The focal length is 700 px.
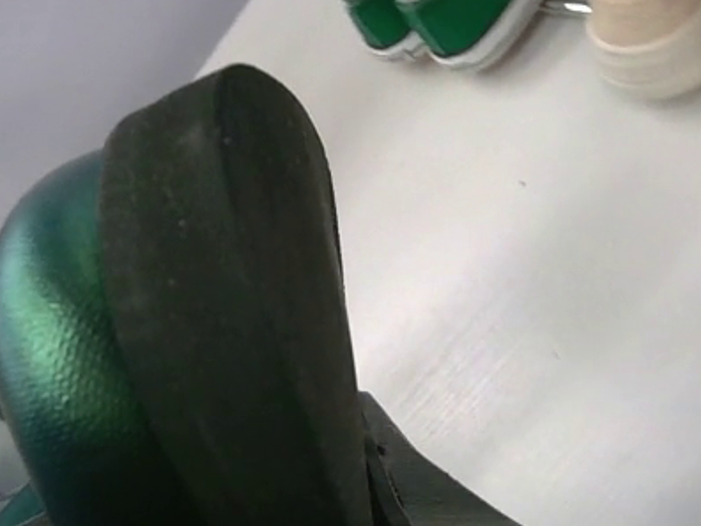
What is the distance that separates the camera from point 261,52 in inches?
29.69

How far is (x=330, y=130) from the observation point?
64.2 centimetres

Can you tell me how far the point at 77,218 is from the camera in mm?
69

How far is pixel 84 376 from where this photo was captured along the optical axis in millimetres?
63

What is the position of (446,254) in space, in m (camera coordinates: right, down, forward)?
(0.070, -0.006, 0.515)

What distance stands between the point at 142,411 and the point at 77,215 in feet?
0.07

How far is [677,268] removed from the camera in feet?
1.37

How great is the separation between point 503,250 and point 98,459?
446 millimetres

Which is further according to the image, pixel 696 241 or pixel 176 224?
pixel 696 241

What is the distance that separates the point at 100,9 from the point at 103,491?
0.81 meters

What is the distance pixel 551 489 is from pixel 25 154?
2.285ft

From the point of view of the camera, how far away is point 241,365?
0.208 feet

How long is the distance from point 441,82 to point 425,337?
0.22 metres

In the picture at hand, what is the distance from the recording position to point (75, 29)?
76.7cm

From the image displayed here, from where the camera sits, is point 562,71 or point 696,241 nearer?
point 696,241

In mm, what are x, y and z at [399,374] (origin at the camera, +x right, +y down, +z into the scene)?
(35, 80, 499)

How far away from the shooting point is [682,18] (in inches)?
15.21

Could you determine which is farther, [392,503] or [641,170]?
[641,170]

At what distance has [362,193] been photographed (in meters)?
0.59

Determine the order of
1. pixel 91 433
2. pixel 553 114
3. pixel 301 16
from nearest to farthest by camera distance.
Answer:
pixel 91 433 < pixel 553 114 < pixel 301 16

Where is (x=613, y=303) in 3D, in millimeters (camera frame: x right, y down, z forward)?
(159, 25, 430)

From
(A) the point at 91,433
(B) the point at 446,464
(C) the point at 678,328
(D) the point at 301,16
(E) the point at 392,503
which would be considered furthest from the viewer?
(D) the point at 301,16

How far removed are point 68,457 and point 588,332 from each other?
40.8 centimetres
